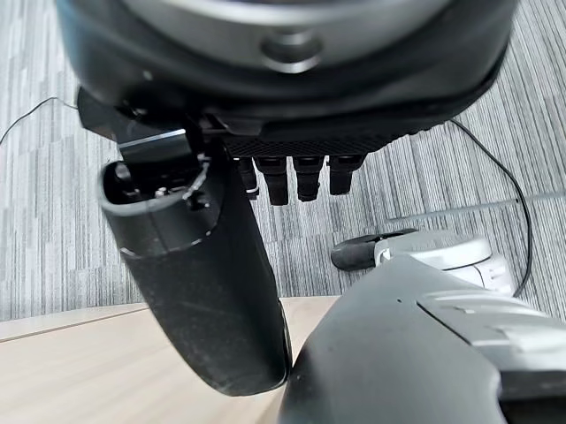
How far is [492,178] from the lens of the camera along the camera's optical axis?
1.874 ft

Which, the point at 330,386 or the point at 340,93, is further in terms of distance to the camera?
the point at 330,386

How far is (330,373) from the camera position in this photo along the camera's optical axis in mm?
80

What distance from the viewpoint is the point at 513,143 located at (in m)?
0.562

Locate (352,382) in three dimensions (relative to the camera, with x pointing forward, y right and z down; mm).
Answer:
(72, 19, 43)

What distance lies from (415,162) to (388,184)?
7.5 centimetres

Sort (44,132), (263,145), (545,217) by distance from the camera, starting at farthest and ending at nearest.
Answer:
(44,132)
(545,217)
(263,145)

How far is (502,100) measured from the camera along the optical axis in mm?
574

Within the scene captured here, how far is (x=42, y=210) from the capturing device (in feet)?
2.961

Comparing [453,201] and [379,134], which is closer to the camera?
[379,134]

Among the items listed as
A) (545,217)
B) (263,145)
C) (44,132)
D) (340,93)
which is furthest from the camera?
(44,132)

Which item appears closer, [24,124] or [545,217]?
[545,217]

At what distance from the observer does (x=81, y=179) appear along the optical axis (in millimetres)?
859

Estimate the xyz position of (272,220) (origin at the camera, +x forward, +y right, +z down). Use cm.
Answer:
(69.9, -2.6, -0.2)

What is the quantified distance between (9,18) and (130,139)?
66.93 inches

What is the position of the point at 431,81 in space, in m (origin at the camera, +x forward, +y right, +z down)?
(0.049, 0.027, -0.026)

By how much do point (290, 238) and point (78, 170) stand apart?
0.733 meters

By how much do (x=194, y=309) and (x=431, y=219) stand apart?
641 millimetres

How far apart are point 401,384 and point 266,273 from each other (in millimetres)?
42

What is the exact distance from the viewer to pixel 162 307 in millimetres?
60

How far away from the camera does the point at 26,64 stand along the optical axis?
3.240 ft

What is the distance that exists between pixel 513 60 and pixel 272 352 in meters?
0.809

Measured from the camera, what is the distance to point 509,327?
0.068 metres
